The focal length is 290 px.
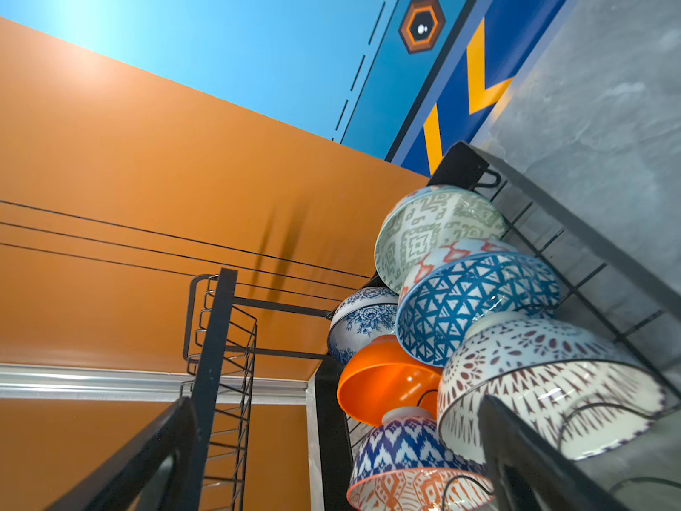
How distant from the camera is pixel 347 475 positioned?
405 millimetres

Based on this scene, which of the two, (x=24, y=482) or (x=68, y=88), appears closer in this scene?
(x=68, y=88)

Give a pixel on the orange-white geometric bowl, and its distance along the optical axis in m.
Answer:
[406,490], 0.280 m

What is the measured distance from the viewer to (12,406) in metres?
0.539

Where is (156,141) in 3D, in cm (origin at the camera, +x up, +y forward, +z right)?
(12.4, 32.5, -21.3)

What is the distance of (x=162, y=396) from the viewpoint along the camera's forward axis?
64.3 centimetres

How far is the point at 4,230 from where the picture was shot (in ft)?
1.209

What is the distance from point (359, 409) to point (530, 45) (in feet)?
1.362

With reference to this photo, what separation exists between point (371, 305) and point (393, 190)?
0.596 ft

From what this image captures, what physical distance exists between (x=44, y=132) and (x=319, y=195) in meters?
0.311

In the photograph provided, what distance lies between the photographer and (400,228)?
28.0 centimetres

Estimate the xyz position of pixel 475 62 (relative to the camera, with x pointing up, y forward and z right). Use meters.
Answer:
(0.202, 0.317, 0.150)

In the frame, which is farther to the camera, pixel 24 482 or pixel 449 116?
pixel 24 482

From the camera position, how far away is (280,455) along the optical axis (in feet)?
2.202

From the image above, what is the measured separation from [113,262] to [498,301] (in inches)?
20.01

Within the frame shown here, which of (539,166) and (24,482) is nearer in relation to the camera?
(539,166)

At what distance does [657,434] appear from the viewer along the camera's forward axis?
0.169m

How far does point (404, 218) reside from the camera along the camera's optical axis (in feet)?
0.889
